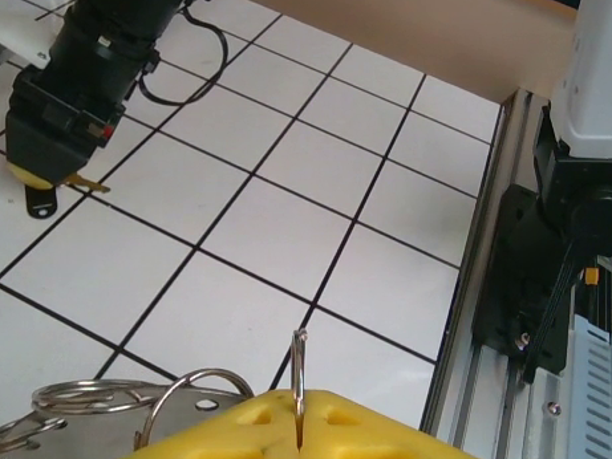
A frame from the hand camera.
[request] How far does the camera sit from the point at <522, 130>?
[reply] approx. 61.5cm
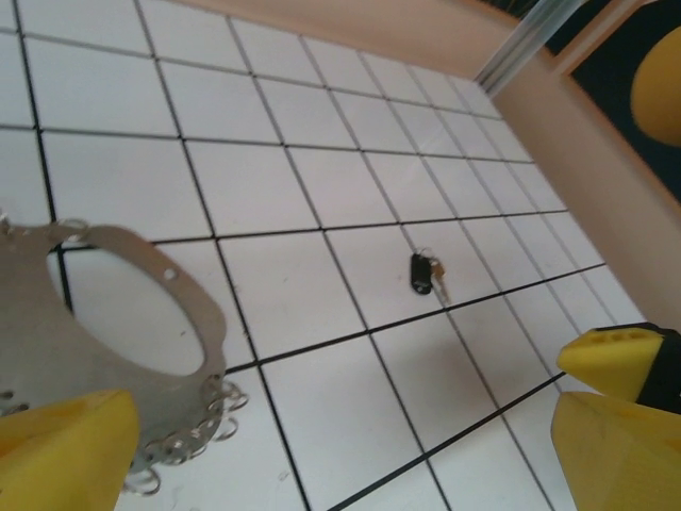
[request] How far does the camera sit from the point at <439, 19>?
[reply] approx. 65.9cm
